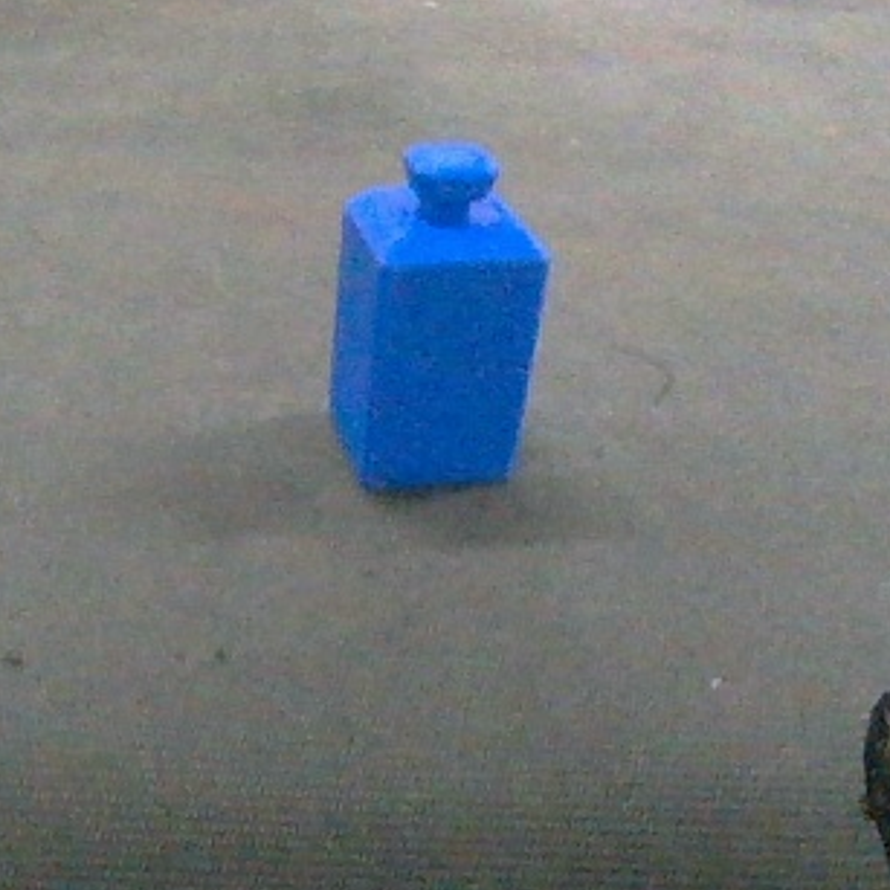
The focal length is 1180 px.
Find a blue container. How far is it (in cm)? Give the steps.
Position in the image: (442, 276)
Edges: (430, 486), (453, 142)
Apparent size = √((453 − 430)² + (486 − 142)²) = 345 px
Real size ≈ 9.5 cm
Depth = focal length × real size ÷ apparent size = 1180 × 9.5 ÷ 345 = 32.5 cm
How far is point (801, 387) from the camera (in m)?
0.398
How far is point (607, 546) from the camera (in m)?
0.316
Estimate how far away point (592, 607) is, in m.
0.294
